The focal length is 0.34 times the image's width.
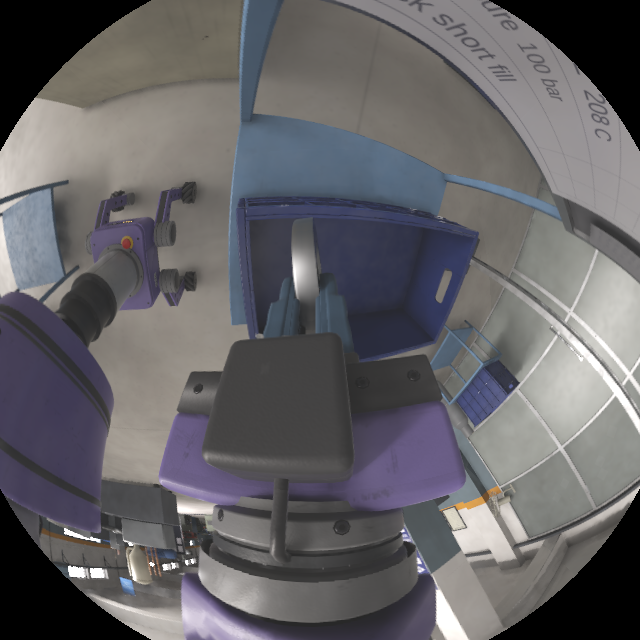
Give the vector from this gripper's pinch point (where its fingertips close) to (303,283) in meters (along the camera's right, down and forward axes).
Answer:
(-0.003, -0.001, -0.029)

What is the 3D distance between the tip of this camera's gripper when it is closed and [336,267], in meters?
0.39

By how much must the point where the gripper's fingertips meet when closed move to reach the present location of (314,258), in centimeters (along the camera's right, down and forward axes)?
(0.3, -1.6, -3.1)

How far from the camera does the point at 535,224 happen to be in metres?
1.50

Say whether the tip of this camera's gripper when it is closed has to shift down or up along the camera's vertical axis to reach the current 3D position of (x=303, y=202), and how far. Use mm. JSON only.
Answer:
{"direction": "up", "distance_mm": 168}

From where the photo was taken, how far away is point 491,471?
6.496ft

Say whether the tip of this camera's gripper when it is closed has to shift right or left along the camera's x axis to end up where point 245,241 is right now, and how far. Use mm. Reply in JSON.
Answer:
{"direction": "left", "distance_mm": 91}

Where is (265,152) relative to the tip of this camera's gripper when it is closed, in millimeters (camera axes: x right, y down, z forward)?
(-99, -303, 168)

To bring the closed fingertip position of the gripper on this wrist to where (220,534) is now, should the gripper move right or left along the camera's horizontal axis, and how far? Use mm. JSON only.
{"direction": "left", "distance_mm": 22}

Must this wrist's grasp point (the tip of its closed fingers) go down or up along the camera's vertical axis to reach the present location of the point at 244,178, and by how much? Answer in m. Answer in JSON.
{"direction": "up", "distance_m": 0.255}

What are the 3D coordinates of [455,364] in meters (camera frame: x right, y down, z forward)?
(2.054, 0.674, 2.818)

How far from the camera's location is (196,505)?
14.236 feet

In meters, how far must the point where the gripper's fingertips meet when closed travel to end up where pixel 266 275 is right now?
0.35

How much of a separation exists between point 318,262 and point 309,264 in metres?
0.07

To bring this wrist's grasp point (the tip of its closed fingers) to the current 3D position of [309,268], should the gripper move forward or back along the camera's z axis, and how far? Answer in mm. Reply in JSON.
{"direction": "back", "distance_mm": 31}

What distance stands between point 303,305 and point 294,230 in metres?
0.05

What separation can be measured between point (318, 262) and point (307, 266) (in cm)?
7.3

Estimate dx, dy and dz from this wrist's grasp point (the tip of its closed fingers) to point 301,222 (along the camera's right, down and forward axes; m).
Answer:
(-0.006, -0.046, -0.017)

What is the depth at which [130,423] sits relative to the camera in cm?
142.0

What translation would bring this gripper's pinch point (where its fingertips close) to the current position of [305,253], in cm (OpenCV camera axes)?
(-0.2, -1.9, -3.0)
